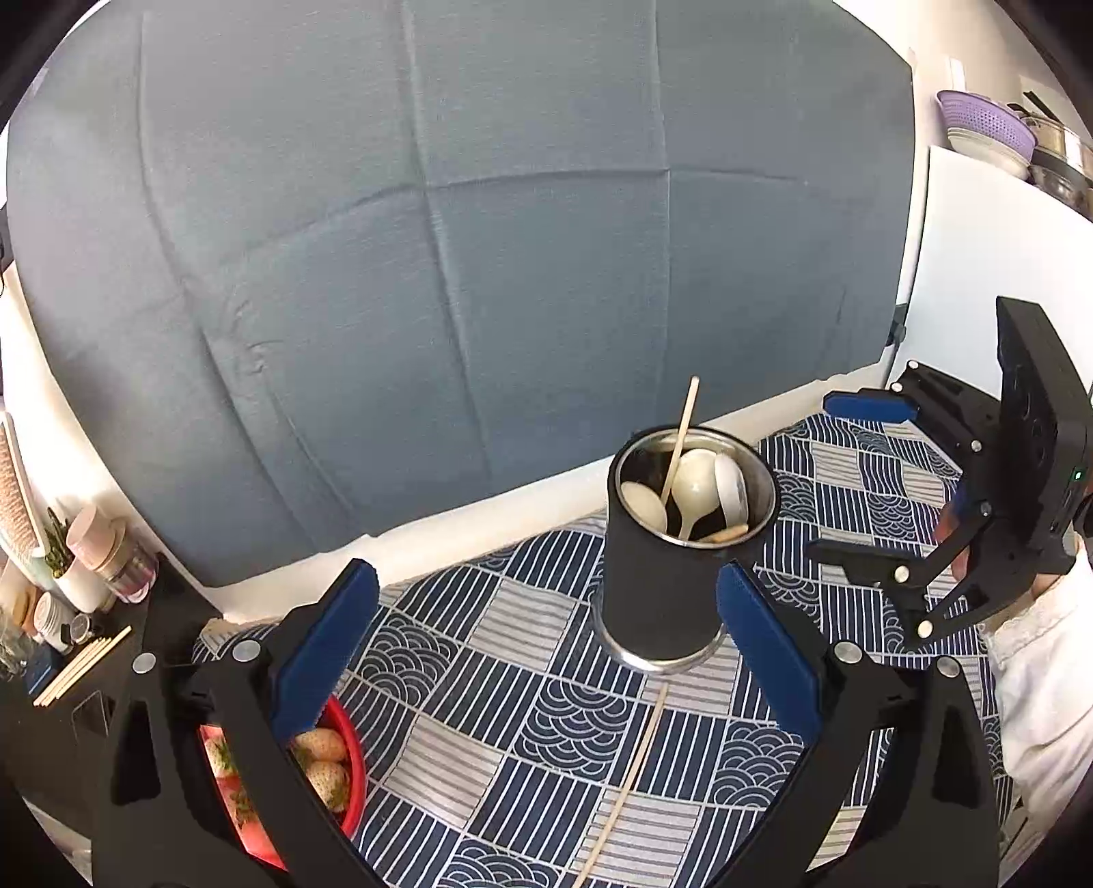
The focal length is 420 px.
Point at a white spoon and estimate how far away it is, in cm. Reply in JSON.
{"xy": [643, 501], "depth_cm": 23.9}
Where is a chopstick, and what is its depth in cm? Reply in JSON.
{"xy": [692, 393], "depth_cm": 26.3}
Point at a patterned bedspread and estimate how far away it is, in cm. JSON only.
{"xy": [499, 726], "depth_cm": 26.3}
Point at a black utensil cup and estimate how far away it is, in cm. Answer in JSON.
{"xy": [654, 608], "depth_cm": 24.1}
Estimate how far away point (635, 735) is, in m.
0.250
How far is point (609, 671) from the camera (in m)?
0.295
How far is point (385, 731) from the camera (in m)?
0.255
